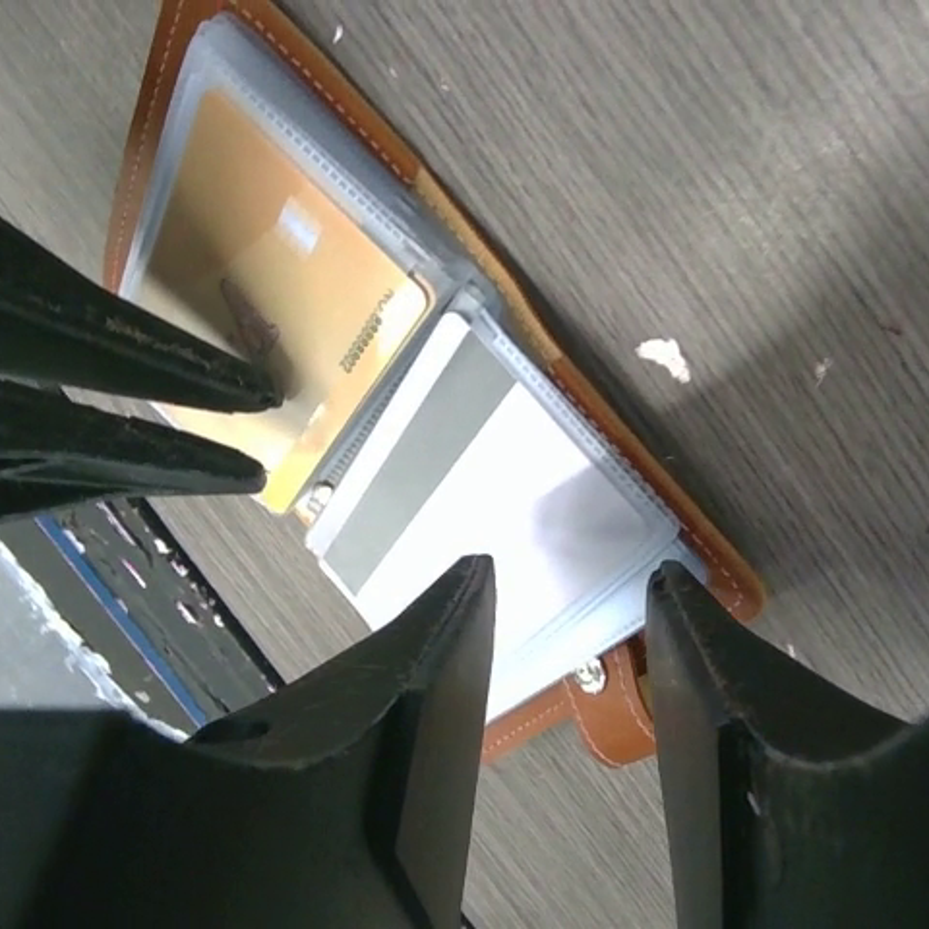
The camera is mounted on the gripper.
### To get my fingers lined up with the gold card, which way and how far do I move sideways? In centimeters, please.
It comes to 6 cm to the left.

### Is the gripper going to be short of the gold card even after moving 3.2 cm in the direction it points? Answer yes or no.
yes

